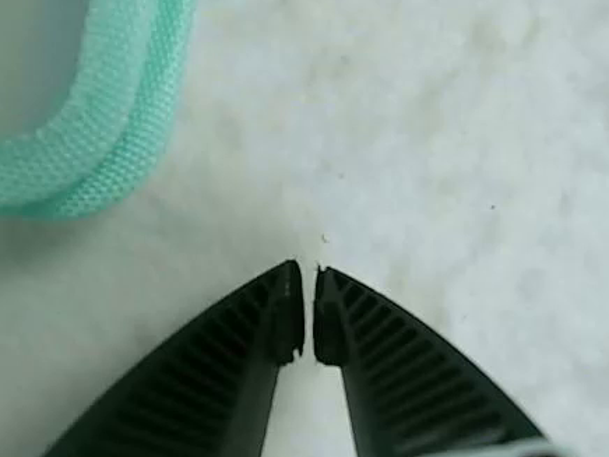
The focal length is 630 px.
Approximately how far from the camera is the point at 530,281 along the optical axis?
0.527 feet

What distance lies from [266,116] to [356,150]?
25mm

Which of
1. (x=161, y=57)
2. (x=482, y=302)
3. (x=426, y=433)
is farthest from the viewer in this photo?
(x=482, y=302)

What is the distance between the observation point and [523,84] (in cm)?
16.5

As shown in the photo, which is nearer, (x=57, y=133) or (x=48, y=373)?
(x=57, y=133)

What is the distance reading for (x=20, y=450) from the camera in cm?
15.2

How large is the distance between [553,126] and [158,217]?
10.6 centimetres

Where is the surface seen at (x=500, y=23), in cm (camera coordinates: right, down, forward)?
(5.3, -5.6, 16.5)

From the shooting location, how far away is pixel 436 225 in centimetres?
16.1

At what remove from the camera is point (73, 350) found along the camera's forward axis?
155 millimetres

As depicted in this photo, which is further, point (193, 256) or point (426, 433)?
point (193, 256)

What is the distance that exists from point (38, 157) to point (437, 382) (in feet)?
0.25

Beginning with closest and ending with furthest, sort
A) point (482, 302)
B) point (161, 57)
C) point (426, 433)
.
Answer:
point (426, 433), point (161, 57), point (482, 302)

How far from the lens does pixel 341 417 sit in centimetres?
15.5

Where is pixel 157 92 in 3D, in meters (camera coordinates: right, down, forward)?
(-0.028, -0.026, 0.121)

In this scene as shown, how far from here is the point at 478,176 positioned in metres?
0.16

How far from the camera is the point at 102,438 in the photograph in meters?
0.09

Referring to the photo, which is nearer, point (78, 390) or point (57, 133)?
point (57, 133)

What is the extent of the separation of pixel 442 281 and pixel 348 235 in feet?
0.09

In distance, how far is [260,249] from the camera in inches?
6.25

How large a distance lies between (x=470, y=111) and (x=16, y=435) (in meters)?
0.14

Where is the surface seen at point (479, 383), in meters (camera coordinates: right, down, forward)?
(0.027, 0.024, 0.096)

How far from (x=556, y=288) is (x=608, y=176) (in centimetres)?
3.4
